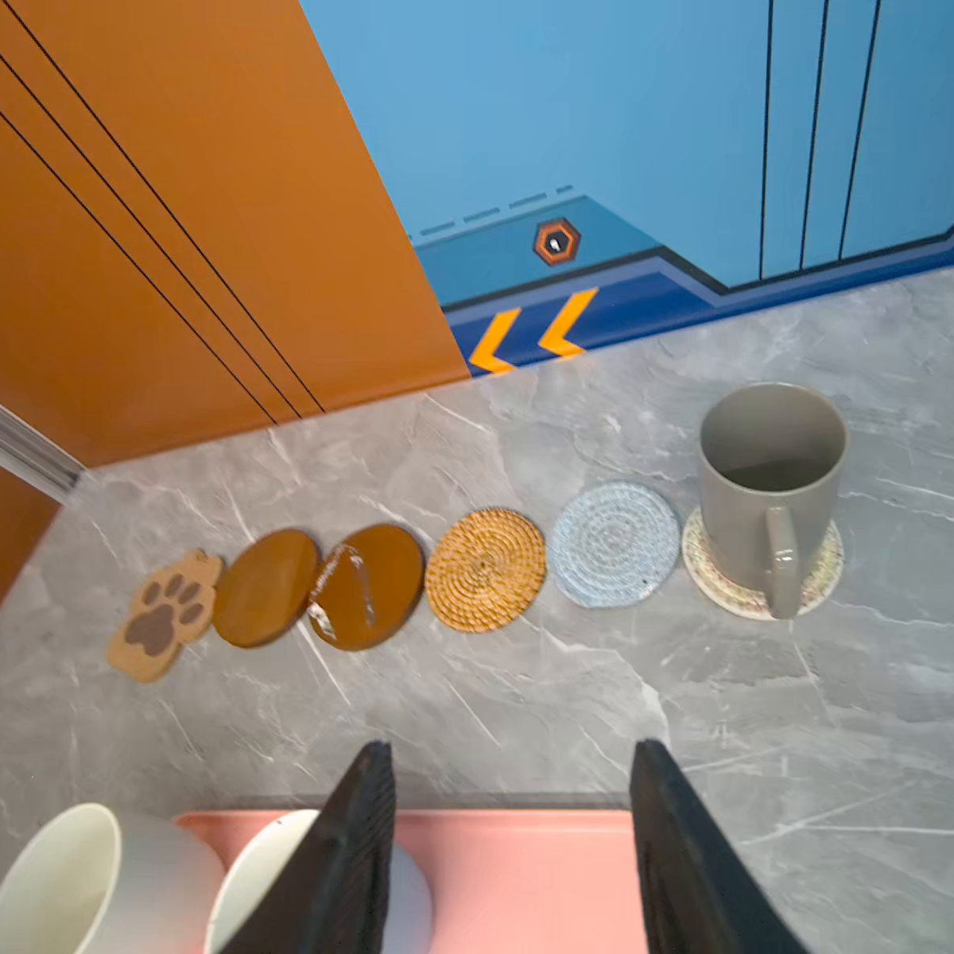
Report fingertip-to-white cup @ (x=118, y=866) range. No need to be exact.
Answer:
Approx. 33 centimeters.
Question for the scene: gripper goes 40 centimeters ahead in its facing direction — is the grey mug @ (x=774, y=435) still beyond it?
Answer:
Nope.
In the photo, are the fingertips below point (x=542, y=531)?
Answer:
Yep.
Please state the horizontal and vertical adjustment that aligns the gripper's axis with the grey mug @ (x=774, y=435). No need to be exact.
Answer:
Right by 16 centimeters, then down by 5 centimeters.
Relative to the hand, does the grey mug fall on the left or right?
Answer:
Right.
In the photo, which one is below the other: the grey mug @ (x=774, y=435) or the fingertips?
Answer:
The fingertips.
